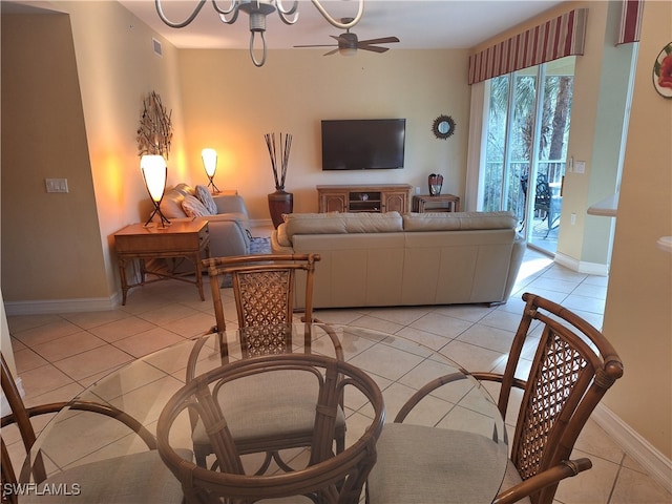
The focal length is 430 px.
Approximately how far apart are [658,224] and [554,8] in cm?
395

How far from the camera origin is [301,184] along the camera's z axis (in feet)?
22.9

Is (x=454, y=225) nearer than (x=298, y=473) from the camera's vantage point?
No

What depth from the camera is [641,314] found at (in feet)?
6.07

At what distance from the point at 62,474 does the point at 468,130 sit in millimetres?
6925

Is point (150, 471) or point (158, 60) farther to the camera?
point (158, 60)

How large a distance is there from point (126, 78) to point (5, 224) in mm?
1751

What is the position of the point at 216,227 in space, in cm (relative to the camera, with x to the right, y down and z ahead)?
(-116, -24, 421)

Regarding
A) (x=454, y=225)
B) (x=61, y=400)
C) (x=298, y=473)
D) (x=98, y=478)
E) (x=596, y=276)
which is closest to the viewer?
(x=298, y=473)

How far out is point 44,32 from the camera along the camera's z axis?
3123 millimetres

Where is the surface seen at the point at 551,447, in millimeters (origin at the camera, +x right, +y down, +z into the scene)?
(529, 480, 1062)

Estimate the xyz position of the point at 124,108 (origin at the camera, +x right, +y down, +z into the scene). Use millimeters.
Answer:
(-2002, -1356, 4098)

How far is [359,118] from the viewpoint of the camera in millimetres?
6820

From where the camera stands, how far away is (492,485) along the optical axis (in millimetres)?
1109

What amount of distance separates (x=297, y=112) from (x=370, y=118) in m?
1.14

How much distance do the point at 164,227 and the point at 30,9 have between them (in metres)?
1.78

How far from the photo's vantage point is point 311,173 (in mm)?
6953

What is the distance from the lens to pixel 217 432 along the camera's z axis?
4.52 feet

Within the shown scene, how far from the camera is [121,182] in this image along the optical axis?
12.9ft

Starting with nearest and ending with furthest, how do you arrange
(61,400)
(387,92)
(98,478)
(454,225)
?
1. (98,478)
2. (61,400)
3. (454,225)
4. (387,92)

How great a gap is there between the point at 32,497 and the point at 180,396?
1.39ft

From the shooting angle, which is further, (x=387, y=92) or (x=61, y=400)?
(x=387, y=92)

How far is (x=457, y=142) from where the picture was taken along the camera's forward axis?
276 inches
